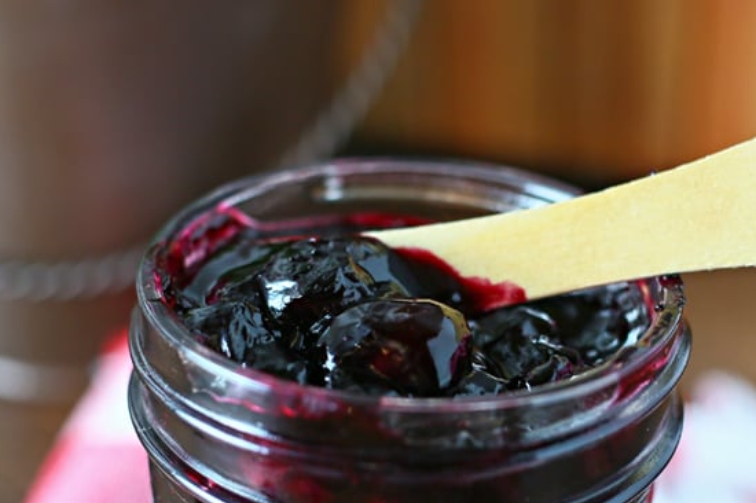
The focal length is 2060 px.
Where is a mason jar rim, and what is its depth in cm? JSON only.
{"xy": [391, 400], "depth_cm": 22.9}
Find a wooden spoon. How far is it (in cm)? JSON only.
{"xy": [698, 212], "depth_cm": 25.3}
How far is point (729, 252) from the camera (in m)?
0.251
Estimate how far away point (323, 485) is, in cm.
23.4
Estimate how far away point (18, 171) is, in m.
0.396
